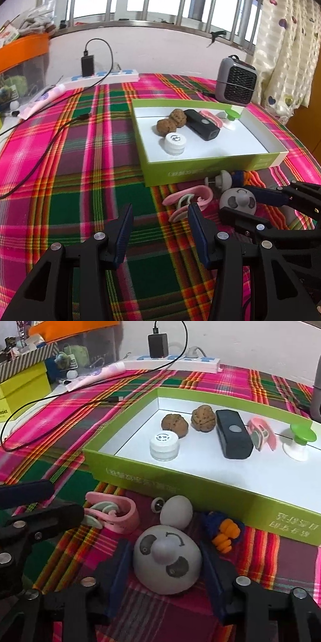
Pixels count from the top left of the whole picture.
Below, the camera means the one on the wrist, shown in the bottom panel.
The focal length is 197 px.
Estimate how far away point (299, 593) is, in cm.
6.2
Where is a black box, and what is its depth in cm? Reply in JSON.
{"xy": [233, 434], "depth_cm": 16.9}
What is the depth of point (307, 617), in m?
0.050
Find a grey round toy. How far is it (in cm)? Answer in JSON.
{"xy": [166, 561], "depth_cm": 10.1}
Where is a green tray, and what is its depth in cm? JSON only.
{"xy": [197, 485], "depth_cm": 12.1}
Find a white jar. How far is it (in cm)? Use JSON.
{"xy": [164, 445], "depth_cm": 16.7}
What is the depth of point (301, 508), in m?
0.098
